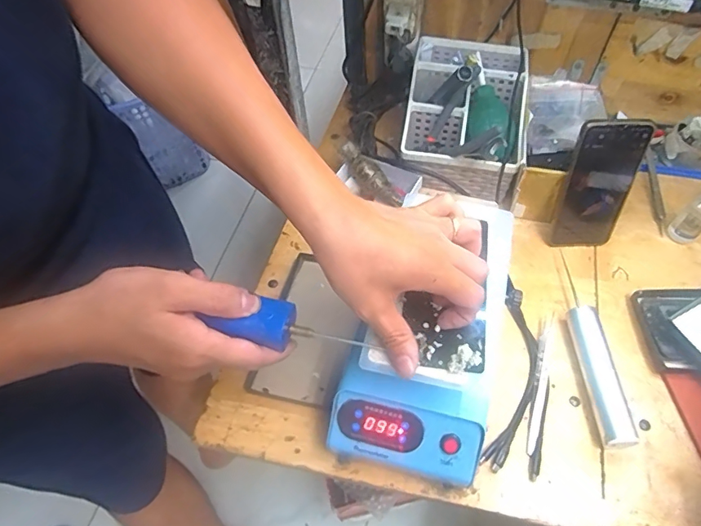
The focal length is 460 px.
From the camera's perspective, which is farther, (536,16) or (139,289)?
(536,16)

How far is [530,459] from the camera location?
0.43 m

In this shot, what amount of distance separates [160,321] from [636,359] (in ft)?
1.53

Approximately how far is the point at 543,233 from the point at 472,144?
152 mm

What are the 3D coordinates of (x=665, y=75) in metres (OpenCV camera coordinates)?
(0.437, -0.260, 0.599)

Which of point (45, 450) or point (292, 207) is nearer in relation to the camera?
point (292, 207)

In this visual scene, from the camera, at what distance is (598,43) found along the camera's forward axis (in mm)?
591

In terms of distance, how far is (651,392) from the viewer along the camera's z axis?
0.45 m

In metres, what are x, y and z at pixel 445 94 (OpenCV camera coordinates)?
(0.118, -0.208, 0.560)

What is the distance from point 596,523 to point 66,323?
0.45m

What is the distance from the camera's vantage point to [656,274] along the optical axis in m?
0.52

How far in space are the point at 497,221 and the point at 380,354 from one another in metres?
0.17

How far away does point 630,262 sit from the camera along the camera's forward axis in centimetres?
54.0

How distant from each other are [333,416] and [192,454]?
2.636ft

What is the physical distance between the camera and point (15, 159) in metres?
0.32

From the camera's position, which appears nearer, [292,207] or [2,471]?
[292,207]

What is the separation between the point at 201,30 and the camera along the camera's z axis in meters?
0.32

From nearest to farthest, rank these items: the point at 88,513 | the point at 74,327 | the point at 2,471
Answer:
the point at 74,327 < the point at 2,471 < the point at 88,513

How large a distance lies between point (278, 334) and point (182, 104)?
0.17 metres

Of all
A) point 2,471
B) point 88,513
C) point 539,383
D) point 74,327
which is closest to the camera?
point 74,327

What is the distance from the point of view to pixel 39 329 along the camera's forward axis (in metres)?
0.31

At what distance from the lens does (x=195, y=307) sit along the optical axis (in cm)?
32.8

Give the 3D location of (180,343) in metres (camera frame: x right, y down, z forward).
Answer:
(-0.112, 0.054, 0.323)
